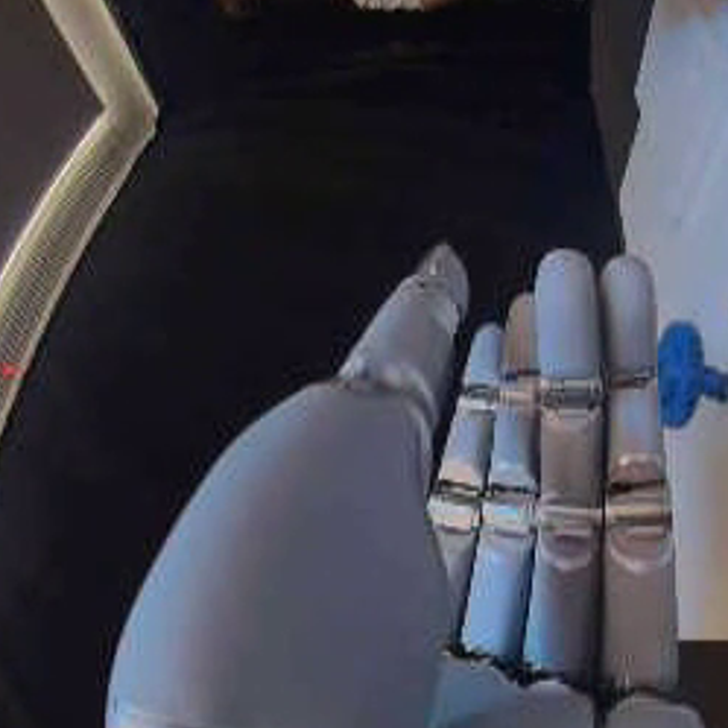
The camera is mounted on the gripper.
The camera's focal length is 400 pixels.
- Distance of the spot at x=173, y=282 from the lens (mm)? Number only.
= 1193
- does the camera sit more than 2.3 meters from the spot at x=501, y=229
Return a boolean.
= False
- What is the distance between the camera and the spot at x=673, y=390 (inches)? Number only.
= 9.2
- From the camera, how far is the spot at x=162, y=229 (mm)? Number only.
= 1346
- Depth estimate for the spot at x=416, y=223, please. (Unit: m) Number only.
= 1.041
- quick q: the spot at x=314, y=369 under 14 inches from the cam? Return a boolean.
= False
